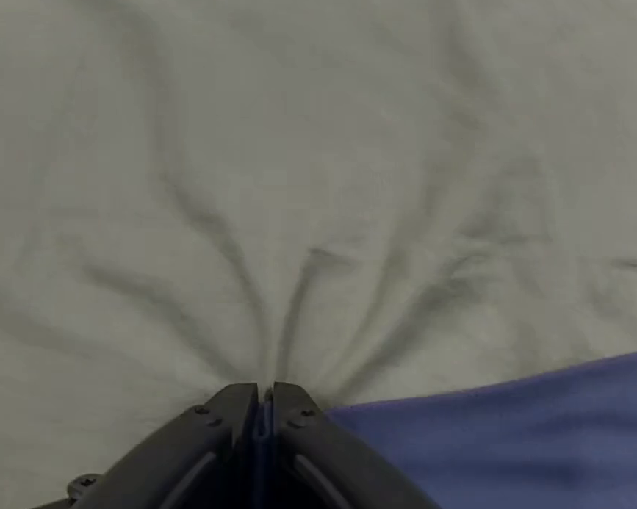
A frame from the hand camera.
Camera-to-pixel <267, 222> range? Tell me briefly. The distance from the camera to pixel <267, 222> is 4.8 inches.
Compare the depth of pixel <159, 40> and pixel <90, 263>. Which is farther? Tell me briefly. Seen from the camera, of pixel <159, 40> and pixel <90, 263> the further one is pixel <159, 40>.
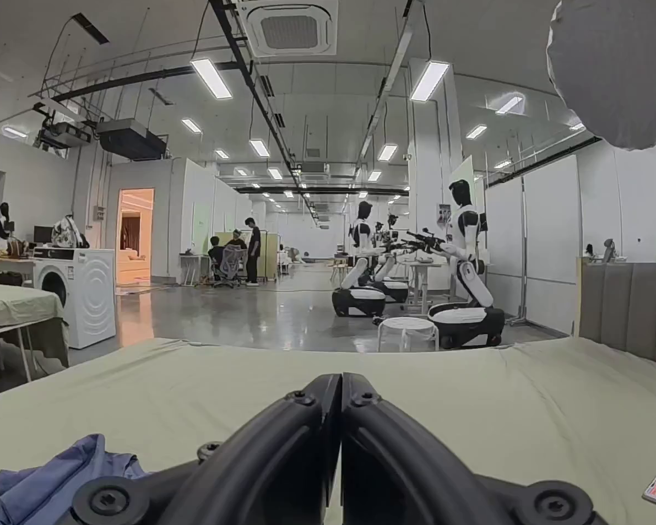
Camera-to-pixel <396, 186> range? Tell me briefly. The distance from the camera to pixel <396, 186> is 333.6 inches.
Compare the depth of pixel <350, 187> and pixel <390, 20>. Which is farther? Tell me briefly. Seen from the camera, of pixel <350, 187> and pixel <390, 20> the further one is pixel <350, 187>.
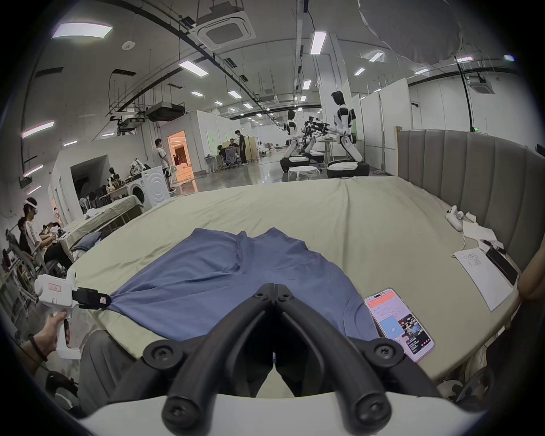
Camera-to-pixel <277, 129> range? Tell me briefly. The distance from the camera to pixel <277, 129> is 273.5 inches.
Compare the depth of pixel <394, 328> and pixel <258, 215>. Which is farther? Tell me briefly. Seen from the camera, of pixel <394, 328> and pixel <258, 215> the further one is pixel <258, 215>.
